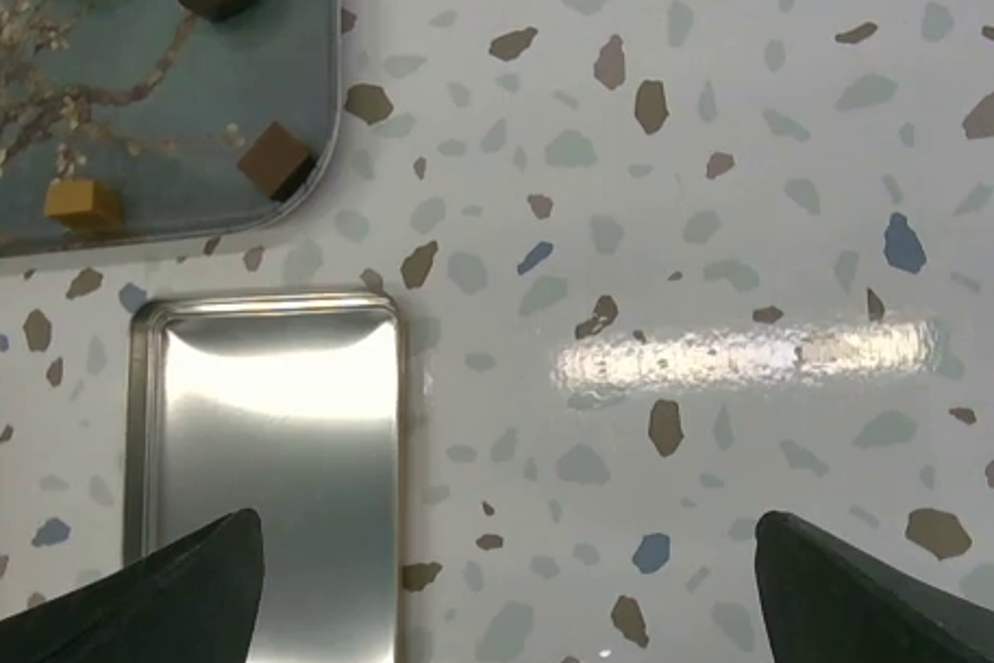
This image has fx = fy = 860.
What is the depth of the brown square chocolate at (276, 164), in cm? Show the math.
Real size ≈ 2.4 cm
Edge pixels: (256, 187), (298, 140)
Size in pixels = √((298 - 256)² + (187 - 140)²) = 63 px
Distance from the camera = focal length × real size / size in pixels = 860 × 2.4 / 63 = 32.8 cm
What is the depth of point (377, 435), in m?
0.333
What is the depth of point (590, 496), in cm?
31.5
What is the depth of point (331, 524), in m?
0.336
